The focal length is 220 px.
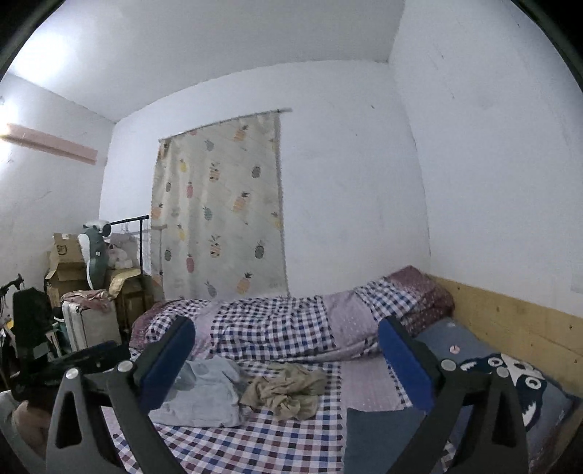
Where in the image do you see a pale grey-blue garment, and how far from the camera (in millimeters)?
(204, 393), 779 millimeters

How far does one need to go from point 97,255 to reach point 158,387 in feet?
6.757

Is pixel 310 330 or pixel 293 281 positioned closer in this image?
pixel 310 330

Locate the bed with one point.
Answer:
[226, 448]

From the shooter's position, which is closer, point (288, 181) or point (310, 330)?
point (310, 330)

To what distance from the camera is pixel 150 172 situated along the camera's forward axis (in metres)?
1.802

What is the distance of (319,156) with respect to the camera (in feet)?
5.129

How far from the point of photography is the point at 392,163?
1478 mm

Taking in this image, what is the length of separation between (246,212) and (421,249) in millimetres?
1340

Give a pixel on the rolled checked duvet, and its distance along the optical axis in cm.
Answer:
(291,324), 114.4 cm

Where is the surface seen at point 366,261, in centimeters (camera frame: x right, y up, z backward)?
(55.9, -5.7, -152.0)

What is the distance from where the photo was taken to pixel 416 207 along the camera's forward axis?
145.4 cm

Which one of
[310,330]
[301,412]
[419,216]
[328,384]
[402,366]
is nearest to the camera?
[402,366]

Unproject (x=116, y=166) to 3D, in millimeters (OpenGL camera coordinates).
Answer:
(-1992, 1015, -1910)

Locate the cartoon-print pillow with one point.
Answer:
(517, 382)

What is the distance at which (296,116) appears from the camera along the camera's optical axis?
62.36 inches

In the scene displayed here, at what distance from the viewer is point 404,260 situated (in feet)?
4.835

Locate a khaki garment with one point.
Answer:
[287,390]

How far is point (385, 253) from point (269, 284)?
0.869 meters

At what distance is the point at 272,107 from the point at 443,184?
146.2 centimetres

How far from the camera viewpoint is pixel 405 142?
1454 mm

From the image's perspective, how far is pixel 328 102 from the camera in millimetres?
1542
